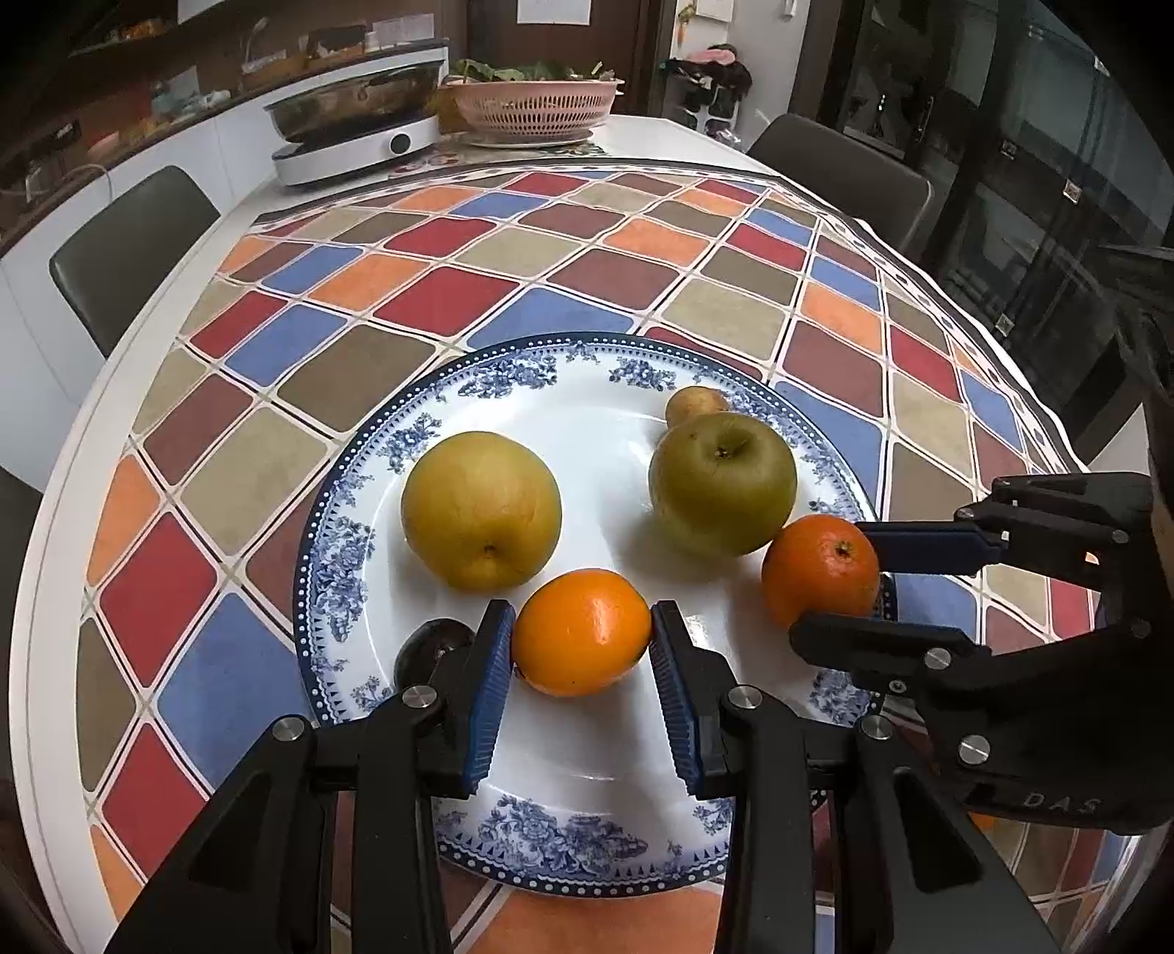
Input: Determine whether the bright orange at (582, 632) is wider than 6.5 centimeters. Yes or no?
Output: no
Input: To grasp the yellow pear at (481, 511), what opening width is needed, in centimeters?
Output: 4.6 centimeters
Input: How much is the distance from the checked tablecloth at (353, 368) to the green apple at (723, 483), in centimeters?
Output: 19.1 centimeters
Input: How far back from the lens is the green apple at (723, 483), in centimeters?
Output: 12.6 centimeters
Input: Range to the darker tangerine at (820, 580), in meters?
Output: 0.117 meters
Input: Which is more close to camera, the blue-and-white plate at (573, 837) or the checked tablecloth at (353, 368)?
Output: the blue-and-white plate
